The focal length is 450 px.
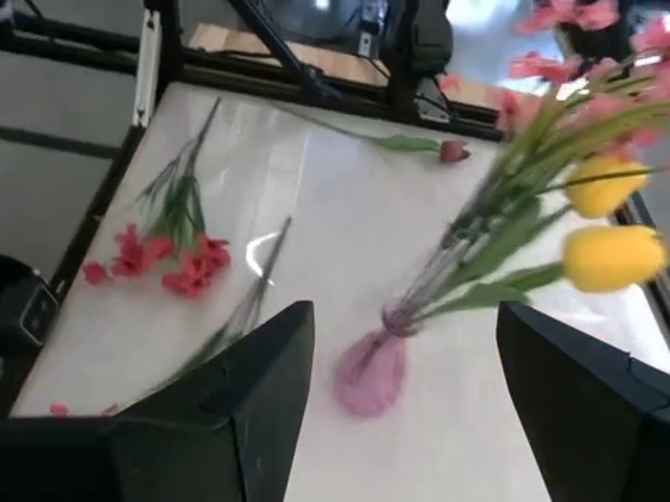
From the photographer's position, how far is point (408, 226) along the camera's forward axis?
62.9 cm

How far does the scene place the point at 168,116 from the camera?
27.33 inches

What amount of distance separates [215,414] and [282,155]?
0.645 m

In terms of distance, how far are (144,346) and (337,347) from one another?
197 mm

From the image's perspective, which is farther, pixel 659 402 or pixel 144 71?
pixel 144 71

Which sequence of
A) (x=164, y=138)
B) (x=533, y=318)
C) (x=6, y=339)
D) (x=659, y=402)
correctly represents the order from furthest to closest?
(x=164, y=138), (x=6, y=339), (x=533, y=318), (x=659, y=402)

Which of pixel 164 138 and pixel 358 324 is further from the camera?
pixel 164 138

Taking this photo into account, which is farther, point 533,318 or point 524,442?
point 524,442

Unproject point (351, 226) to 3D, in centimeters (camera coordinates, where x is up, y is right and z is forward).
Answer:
(3.3, 2.3, 61.4)

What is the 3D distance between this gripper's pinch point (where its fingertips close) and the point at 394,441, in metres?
0.386

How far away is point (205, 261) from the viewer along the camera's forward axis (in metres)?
0.504

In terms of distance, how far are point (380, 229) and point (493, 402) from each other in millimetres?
264

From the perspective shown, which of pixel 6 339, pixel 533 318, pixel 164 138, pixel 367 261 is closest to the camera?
pixel 533 318

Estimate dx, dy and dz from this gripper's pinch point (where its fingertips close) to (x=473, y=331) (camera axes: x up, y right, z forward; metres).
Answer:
(-0.080, 0.150, 0.431)

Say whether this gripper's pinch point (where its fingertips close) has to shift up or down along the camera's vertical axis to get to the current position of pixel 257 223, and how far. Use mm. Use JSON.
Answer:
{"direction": "up", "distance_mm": 53}

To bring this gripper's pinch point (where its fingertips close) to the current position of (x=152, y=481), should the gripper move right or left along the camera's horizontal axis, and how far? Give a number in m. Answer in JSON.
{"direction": "left", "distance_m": 0.036}

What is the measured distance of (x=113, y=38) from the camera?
748 millimetres

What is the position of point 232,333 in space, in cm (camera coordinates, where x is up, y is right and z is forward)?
(-8.8, -10.7, 49.1)

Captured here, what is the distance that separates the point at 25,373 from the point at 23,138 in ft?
5.102

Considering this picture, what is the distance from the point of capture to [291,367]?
0.269ft

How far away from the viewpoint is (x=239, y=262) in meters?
0.553

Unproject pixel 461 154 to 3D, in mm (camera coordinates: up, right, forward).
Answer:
(159, 208, 724)

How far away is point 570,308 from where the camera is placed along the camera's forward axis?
0.580 m

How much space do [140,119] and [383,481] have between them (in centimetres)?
57.4

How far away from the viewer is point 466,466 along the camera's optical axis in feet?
1.455

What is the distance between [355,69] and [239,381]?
861 mm

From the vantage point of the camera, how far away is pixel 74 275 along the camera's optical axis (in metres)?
0.513
